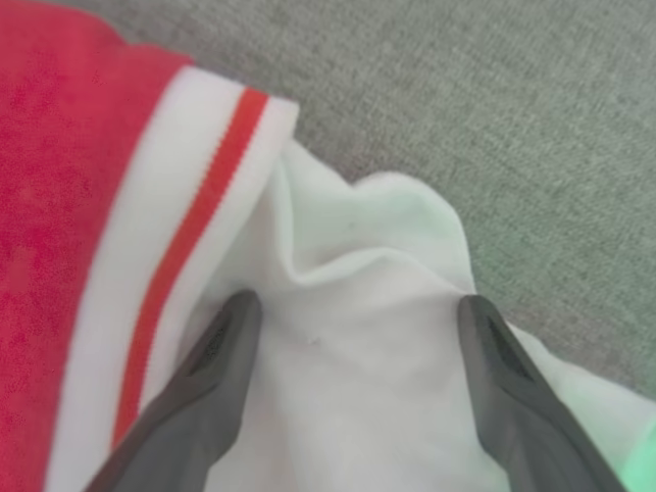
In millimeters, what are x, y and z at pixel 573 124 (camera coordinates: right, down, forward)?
(56, -28, 111)

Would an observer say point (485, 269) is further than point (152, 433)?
Yes

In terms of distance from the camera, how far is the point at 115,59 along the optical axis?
0.087 meters

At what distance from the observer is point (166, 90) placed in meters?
0.086

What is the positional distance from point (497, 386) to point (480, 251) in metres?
0.036

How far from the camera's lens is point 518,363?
3.37 inches

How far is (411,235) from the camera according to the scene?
101mm

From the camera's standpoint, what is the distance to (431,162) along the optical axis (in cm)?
10.7

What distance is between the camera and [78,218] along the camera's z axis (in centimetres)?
9.0

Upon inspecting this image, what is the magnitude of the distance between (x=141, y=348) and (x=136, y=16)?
6.4cm

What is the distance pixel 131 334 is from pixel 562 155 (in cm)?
9.7

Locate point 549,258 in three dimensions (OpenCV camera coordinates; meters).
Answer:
(0.050, 0.003, 0.112)

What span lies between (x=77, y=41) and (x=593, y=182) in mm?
109

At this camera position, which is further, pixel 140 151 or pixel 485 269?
pixel 485 269

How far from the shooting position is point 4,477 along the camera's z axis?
0.093m

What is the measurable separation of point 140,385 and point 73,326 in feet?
0.052

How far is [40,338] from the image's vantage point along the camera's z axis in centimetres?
9.2

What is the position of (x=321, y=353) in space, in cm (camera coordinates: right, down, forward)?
(-0.1, 2.1, 10.0)

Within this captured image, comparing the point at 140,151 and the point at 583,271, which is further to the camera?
the point at 583,271

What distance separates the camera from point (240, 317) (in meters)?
0.093

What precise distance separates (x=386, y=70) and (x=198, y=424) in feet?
0.250
